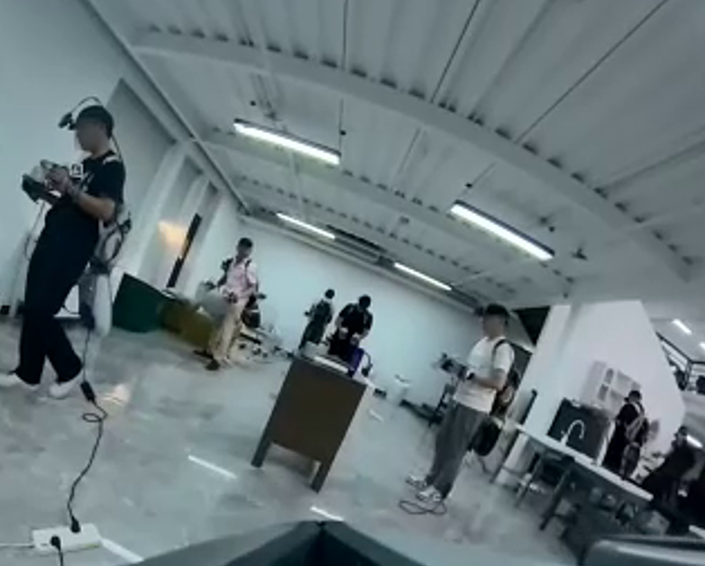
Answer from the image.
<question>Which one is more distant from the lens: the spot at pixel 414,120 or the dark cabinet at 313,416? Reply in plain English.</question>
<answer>It would be the spot at pixel 414,120.</answer>
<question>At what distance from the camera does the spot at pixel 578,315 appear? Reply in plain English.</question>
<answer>It's about 13.7 feet away.</answer>
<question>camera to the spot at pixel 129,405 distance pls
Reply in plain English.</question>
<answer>Close to 5.9 feet.</answer>
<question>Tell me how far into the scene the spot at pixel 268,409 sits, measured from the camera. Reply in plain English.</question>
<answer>Somewhere near 9.7 feet.</answer>
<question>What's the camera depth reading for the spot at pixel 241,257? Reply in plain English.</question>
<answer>About 12.1 feet from the camera.</answer>
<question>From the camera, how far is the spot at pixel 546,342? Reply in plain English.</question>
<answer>Around 14.8 feet.</answer>
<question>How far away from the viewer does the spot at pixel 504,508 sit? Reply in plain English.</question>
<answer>Around 9.0 feet.</answer>
